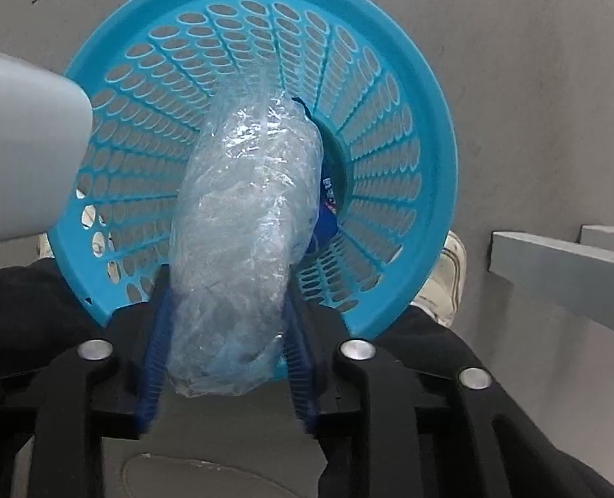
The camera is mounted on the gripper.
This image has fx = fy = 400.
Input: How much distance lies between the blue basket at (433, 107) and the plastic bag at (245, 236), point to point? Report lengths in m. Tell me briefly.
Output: The distance is about 0.157m.
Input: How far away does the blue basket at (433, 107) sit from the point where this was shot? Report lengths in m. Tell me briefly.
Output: It's roughly 0.216m from the lens.
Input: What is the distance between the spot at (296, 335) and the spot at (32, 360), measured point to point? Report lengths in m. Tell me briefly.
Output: My estimate is 0.260m.
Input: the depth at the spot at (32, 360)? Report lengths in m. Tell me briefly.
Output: I'd estimate 0.245m.
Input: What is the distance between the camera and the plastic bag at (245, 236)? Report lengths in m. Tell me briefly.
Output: Its depth is about 0.115m.
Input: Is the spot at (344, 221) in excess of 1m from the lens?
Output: no
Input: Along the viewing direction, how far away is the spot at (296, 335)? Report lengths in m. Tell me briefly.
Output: Maybe 0.095m.
